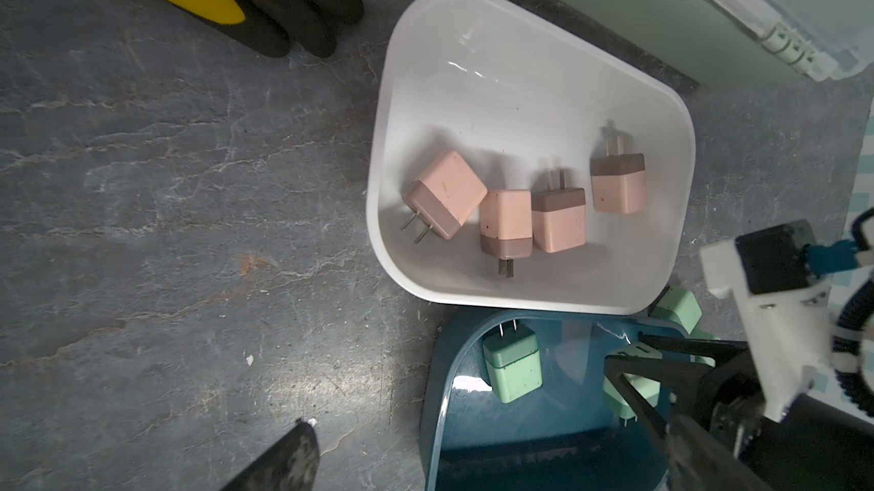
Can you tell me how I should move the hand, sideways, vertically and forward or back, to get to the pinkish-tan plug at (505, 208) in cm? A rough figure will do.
1 centimeter right, 1 centimeter up and 17 centimeters forward, relative to the hand.
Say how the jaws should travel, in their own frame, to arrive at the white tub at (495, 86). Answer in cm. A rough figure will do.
In the end effector's own frame, reaching the white tub at (495, 86) takes a move of 1 centimeter right, 8 centimeters up and 23 centimeters forward.
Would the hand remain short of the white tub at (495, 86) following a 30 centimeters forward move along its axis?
No
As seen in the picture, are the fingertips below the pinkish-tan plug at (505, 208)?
Yes.
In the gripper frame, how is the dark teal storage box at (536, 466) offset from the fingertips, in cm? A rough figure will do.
The TCP reaches the dark teal storage box at (536, 466) after a tool-frame translation of 5 centimeters right, 21 centimeters down and 14 centimeters forward.
